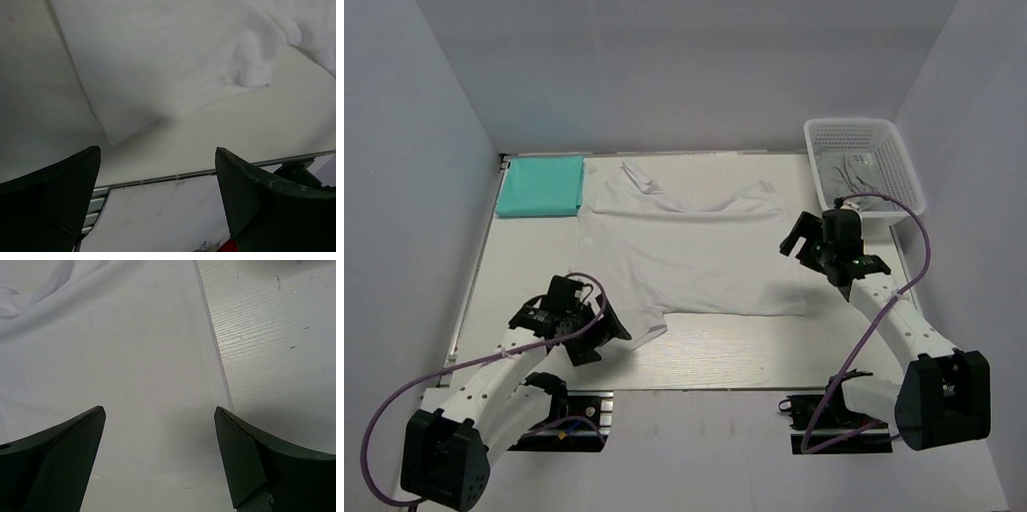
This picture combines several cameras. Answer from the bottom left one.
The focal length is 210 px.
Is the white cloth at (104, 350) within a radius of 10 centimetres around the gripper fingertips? no
